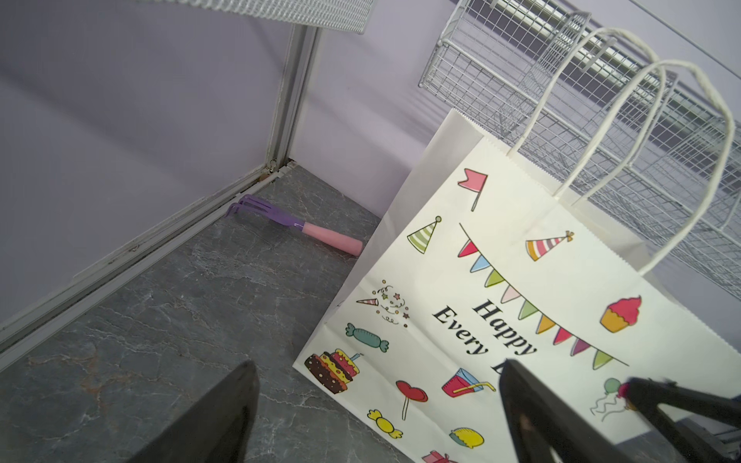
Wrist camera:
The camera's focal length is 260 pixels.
(1) In which lateral direction, left or right, does the bag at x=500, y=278 sit relative to the gripper? Answer in a sentence.
Solution: The lateral correction needed for the bag is to the right.
(2) Would moving the gripper 0.1 m in its pointing direction leave it still before the bag?
Solution: no
